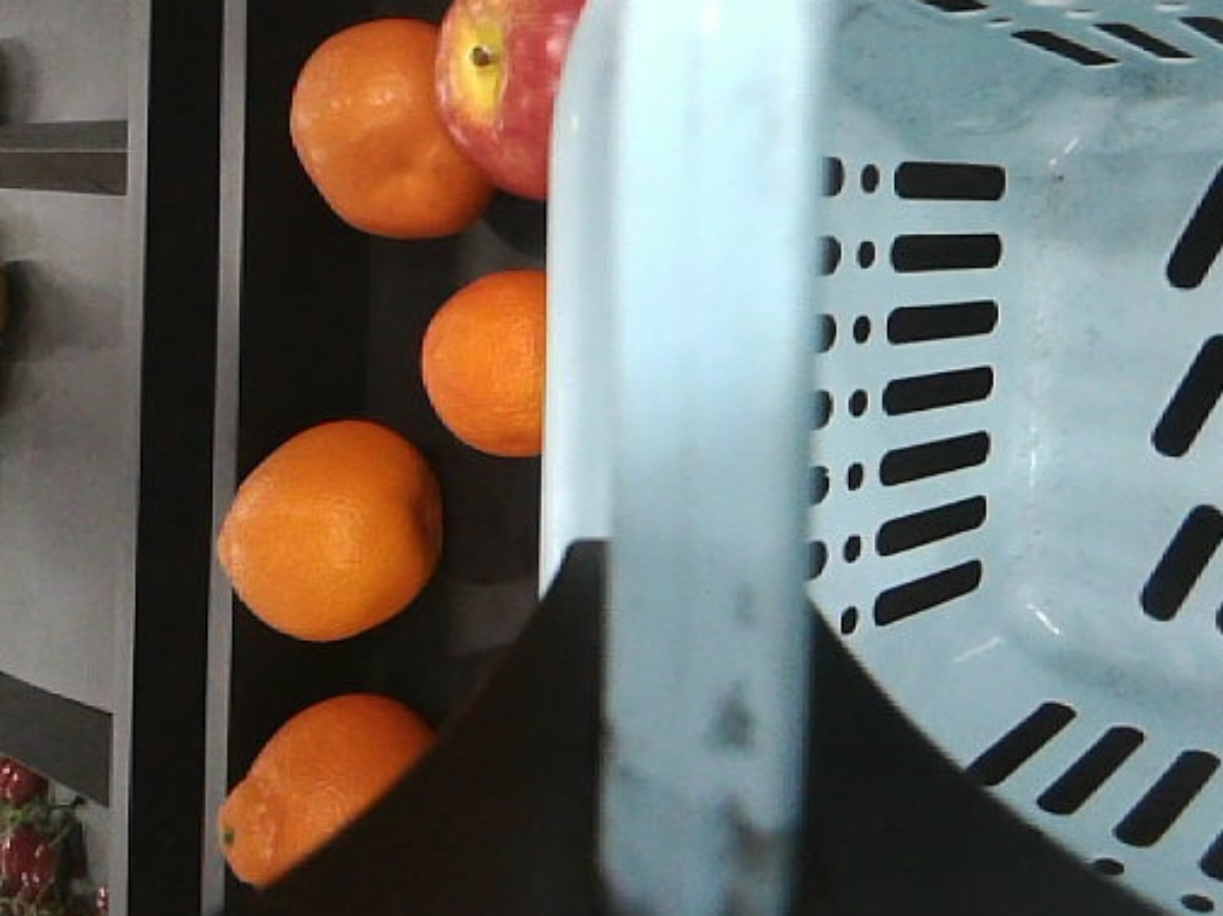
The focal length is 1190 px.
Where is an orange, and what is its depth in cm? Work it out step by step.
Pixel: (329, 532)
Endpoints: (255, 613), (417, 450)
Apparent span = √((417 - 255)² + (613 - 450)²) = 230 px
True span ≈ 9.4 cm
Depth = focal length · true span / apparent span = 1190 · 9.4 / 230 = 48.6 cm
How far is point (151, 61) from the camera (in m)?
0.625
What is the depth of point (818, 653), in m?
0.093
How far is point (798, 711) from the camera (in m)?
0.083
